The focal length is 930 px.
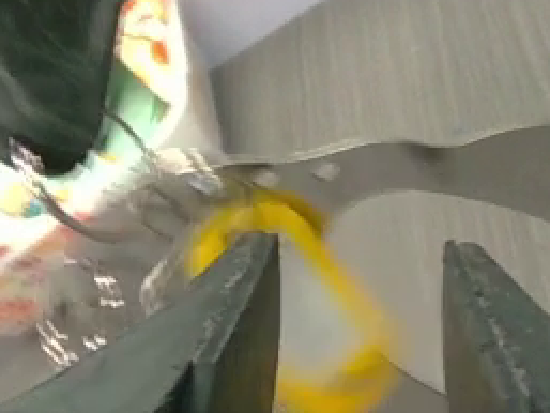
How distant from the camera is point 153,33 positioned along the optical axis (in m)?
0.815

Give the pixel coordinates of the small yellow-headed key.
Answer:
(322, 386)

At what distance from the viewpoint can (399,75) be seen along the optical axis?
75.8 centimetres

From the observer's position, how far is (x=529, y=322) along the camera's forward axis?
104 mm

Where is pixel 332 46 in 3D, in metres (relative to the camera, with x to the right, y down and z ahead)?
(0.055, -0.148, 0.844)

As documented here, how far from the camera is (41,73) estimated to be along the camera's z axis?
136 mm

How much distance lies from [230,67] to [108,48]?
809 mm

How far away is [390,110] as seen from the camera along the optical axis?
0.741 meters

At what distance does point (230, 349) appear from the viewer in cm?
10.9

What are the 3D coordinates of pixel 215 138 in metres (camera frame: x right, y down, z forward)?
(-0.051, -0.062, 0.834)

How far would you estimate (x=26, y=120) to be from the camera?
0.446 ft

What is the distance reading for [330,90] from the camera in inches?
31.87
